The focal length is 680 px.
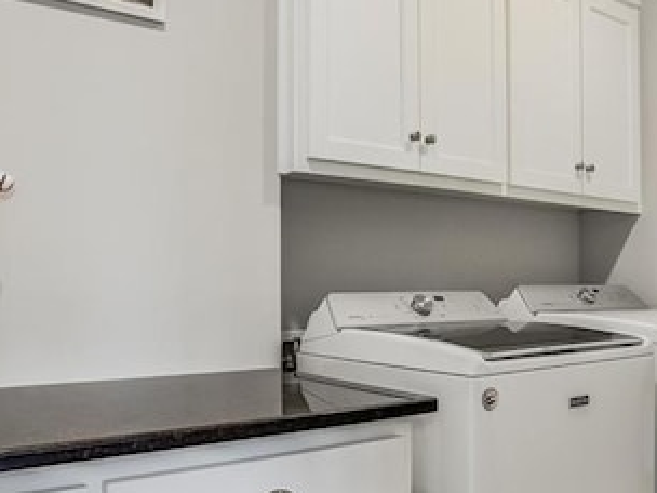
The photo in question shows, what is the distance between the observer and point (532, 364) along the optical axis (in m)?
1.52

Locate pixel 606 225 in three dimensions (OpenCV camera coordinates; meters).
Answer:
(1.21, -0.09, 2.88)

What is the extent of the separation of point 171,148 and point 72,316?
493 mm

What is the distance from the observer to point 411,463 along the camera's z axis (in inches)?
58.2

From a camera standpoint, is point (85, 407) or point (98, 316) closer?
point (85, 407)

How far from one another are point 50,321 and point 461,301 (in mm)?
1240

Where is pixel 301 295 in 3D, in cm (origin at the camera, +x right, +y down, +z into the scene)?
(-8, 16, 216)

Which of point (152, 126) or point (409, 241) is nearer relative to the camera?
point (152, 126)

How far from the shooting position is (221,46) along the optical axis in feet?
6.24

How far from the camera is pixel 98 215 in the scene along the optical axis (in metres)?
1.70

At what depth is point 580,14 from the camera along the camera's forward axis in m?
2.52

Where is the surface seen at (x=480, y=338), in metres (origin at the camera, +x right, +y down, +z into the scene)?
(0.40, 0.24, 1.73)

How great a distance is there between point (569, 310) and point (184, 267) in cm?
141

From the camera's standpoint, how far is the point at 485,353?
147 centimetres

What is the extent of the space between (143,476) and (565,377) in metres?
0.98

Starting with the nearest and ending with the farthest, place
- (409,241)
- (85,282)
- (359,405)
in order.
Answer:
(359,405) → (85,282) → (409,241)

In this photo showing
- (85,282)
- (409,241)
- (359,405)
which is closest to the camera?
(359,405)

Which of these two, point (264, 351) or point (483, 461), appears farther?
point (264, 351)

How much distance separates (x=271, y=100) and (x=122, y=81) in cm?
41

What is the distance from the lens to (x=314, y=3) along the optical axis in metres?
1.89

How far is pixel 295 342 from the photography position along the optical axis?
2.00 meters

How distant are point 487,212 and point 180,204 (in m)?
1.33

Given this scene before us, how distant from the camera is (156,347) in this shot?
69.1 inches
